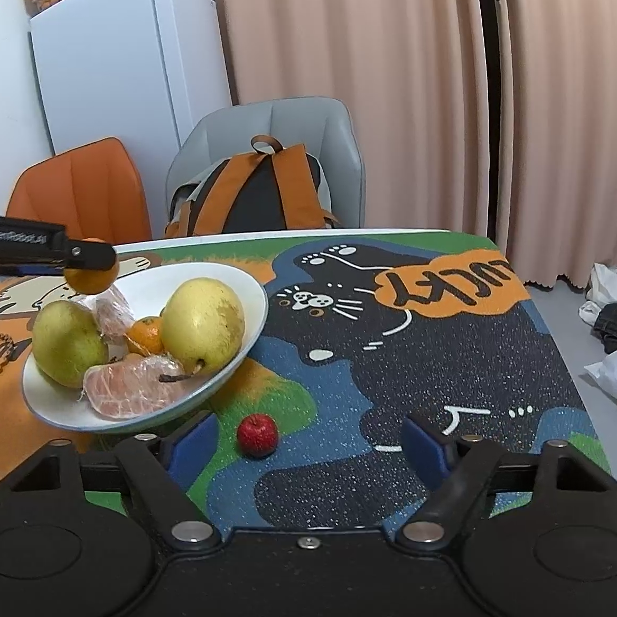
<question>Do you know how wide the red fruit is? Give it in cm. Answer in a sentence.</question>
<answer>The physical width of the red fruit comes out to 2.5 cm.</answer>
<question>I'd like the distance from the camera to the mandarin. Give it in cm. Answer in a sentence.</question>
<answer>The mandarin lies at roughly 23.2 cm from the camera.</answer>
